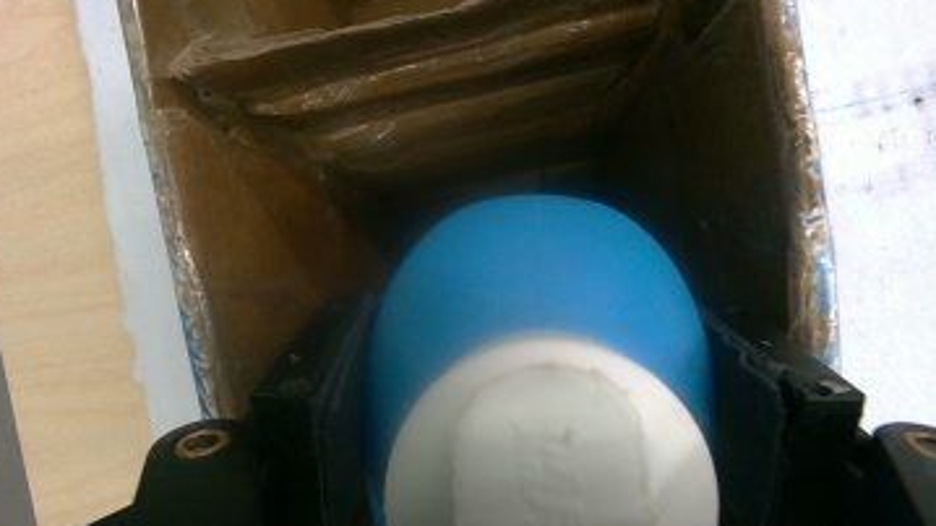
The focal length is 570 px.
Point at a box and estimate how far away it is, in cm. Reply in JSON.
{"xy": [358, 105], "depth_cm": 13.5}
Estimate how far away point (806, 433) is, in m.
0.069
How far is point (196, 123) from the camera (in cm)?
10.5
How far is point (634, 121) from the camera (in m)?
0.161
